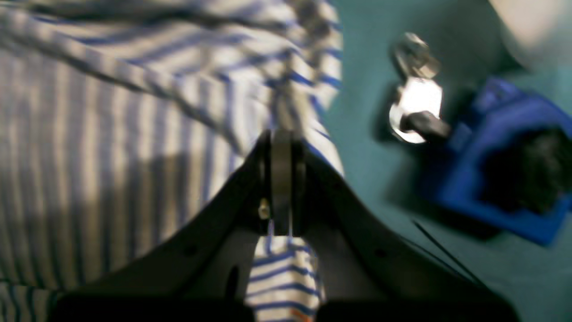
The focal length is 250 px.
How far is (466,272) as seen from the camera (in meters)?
0.247

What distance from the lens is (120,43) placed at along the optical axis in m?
0.166

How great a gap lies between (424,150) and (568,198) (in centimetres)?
11.4

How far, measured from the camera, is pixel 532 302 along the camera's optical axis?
0.274 metres

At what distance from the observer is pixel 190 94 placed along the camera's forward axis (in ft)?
0.577

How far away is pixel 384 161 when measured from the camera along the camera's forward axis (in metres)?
0.204

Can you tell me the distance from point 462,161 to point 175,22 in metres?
0.220

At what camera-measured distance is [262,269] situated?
0.208 metres

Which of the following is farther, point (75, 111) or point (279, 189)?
point (75, 111)

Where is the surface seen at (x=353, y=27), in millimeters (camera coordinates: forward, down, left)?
(176, -97, -48)

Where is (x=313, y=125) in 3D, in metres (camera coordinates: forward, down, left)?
(0.188, -0.027, -0.021)

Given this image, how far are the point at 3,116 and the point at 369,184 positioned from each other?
0.905 feet

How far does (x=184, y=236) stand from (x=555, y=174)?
227 mm

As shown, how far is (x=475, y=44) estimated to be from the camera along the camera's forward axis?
0.189m

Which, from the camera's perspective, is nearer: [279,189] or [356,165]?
[279,189]

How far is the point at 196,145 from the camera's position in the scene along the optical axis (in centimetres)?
18.4

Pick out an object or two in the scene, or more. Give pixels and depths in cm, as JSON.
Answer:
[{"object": "blue block", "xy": [505, 179], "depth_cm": 16.5}, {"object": "shiny metal clip", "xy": [413, 103], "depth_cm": 17.6}]

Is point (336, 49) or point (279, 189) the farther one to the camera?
point (336, 49)
